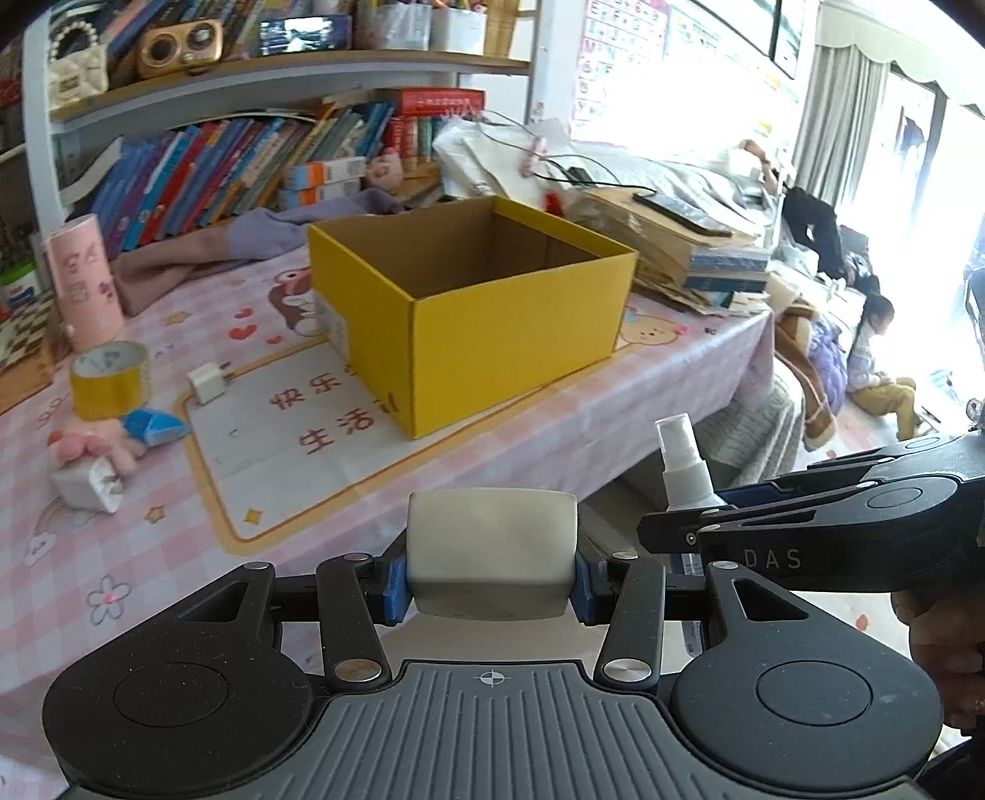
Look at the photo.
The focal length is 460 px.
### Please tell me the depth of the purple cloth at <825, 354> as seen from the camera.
Approx. 115.9 centimetres.

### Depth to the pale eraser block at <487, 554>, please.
Approx. 11.3 centimetres.

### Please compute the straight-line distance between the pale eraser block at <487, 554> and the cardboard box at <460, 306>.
Approx. 20.9 centimetres.

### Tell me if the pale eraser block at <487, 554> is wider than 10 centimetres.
No.

